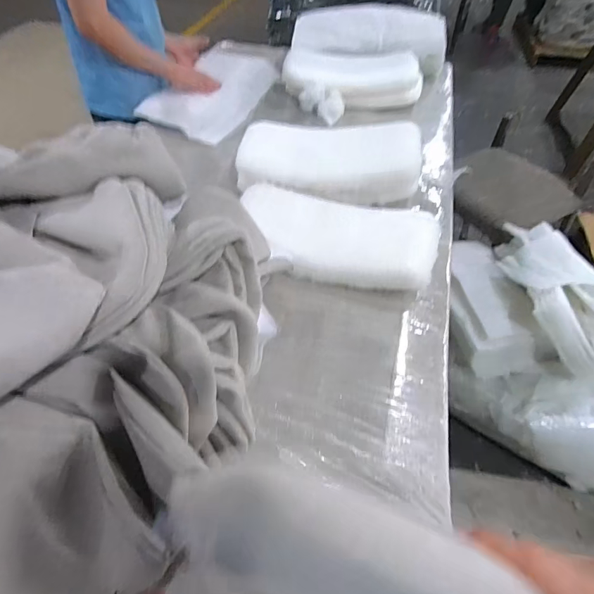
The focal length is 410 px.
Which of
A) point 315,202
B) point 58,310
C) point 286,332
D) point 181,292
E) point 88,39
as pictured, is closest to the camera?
point 58,310

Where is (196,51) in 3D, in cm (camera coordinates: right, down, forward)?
(-38.8, -95.3, 160.1)

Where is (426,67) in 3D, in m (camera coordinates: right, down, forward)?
(0.443, -0.784, 1.410)

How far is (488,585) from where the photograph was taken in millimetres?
282

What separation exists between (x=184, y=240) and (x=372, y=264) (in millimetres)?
483

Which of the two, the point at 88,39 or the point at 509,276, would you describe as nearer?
the point at 88,39

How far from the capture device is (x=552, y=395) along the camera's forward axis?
1214 millimetres

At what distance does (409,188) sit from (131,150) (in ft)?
2.28

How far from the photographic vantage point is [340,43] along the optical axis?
4.986 ft

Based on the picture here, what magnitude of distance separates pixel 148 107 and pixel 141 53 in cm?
14.7

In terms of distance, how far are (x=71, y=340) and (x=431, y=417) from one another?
60.1 cm

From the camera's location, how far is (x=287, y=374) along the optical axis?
2.534 feet

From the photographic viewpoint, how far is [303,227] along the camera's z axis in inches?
36.76

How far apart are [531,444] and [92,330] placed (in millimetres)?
1308

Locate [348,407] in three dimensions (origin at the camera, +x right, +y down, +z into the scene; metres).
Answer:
(0.090, 0.196, 0.731)

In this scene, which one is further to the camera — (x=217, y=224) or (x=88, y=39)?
(x=88, y=39)

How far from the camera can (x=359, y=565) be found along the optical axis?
57.7 centimetres

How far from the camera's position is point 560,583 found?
0.895 ft

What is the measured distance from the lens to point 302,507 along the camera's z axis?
23.86 inches

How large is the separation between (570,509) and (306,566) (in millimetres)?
1144

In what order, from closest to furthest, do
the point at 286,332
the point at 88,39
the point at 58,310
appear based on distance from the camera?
the point at 58,310 → the point at 286,332 → the point at 88,39

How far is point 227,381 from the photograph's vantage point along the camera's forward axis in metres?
0.48
